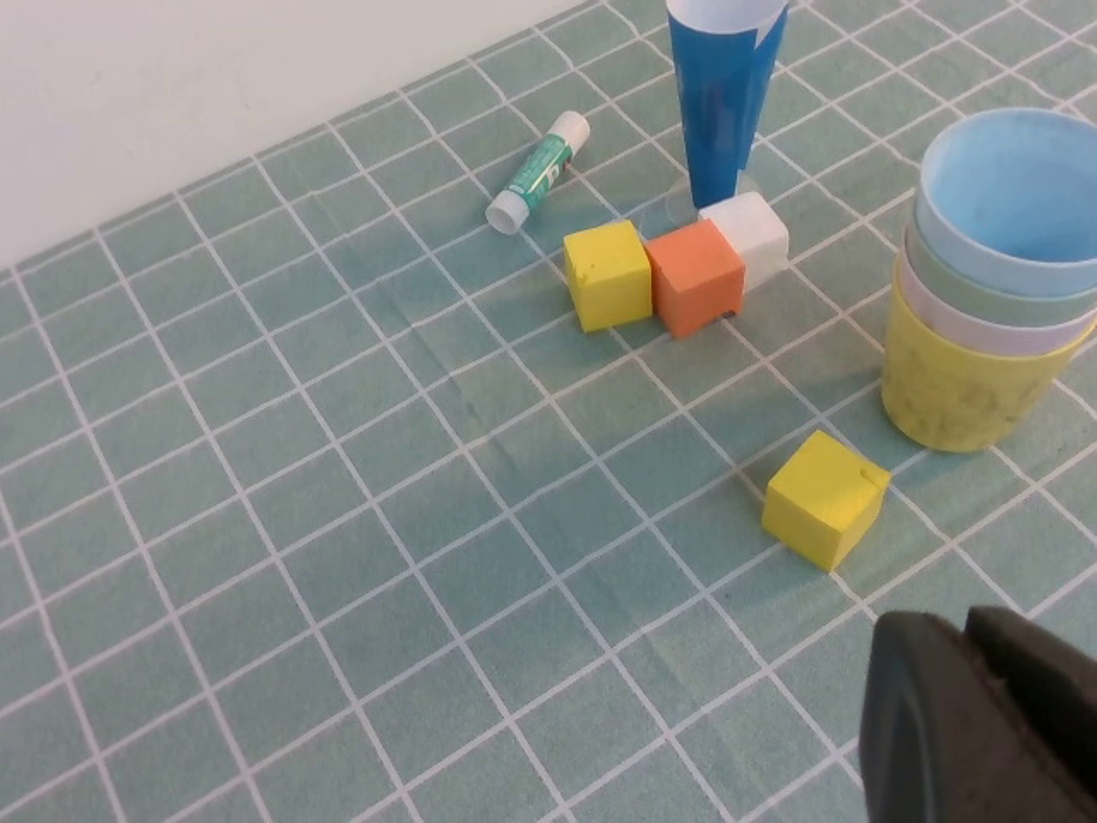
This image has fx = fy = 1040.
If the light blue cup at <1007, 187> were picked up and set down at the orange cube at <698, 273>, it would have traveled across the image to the left.
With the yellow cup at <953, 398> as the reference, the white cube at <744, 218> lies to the left in the picture.
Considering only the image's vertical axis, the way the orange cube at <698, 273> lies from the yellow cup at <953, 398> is up.
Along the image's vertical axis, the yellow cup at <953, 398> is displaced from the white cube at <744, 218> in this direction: down.
